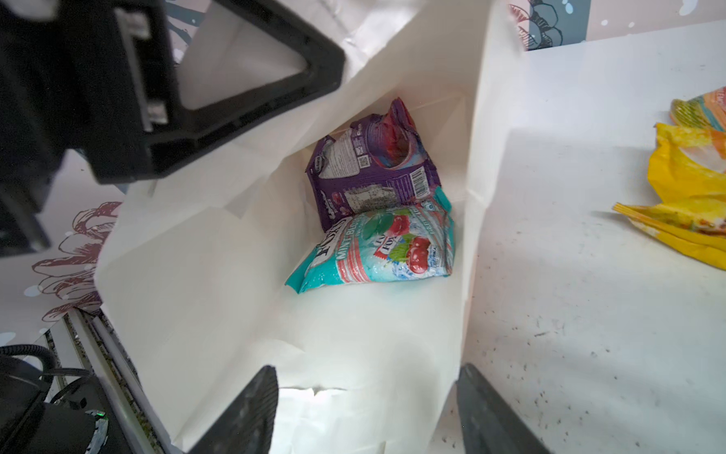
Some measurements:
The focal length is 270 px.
- the teal packet depth from viewpoint: 10.0 inches
- range to the purple packet: 11.1 inches
